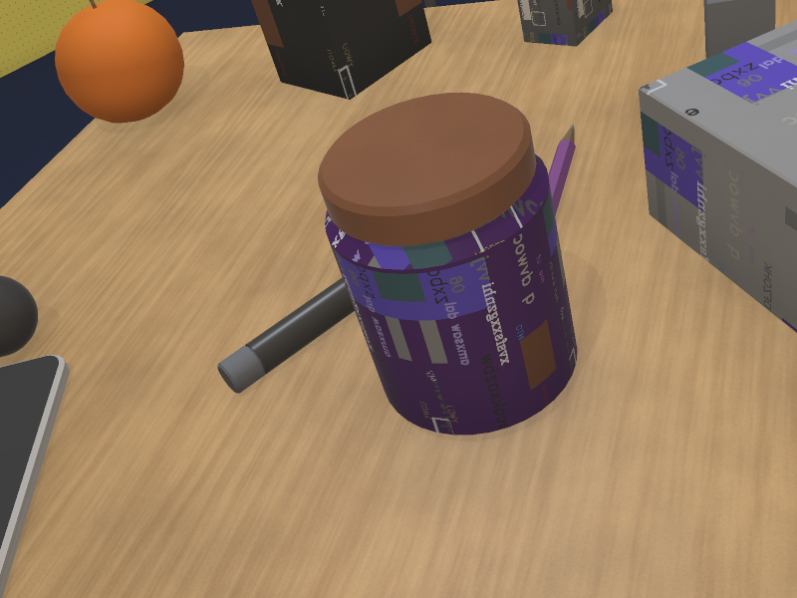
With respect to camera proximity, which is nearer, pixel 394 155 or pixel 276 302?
pixel 394 155

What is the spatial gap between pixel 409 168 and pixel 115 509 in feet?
0.580

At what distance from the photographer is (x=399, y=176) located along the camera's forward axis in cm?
27.7

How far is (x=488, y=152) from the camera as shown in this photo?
0.275 meters

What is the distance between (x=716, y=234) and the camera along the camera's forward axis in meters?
0.350

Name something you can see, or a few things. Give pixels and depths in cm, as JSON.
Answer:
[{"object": "jar", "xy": [452, 260], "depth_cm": 27.1}]

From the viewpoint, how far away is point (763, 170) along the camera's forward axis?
0.302 metres

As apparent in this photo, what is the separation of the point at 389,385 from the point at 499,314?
5.9cm

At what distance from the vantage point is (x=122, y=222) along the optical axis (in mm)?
512

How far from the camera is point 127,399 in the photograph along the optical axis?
392 millimetres

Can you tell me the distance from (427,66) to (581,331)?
27.2 centimetres

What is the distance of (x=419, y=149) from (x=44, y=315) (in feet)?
0.855

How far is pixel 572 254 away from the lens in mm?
392

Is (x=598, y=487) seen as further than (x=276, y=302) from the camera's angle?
No

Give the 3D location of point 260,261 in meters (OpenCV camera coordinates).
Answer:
(-0.069, -0.019, 0.448)

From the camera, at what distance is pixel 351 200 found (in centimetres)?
27.3

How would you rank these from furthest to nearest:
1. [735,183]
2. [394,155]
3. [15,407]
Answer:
[15,407]
[735,183]
[394,155]

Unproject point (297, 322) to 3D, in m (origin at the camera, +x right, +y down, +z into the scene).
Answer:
(-0.043, 0.010, 0.380)
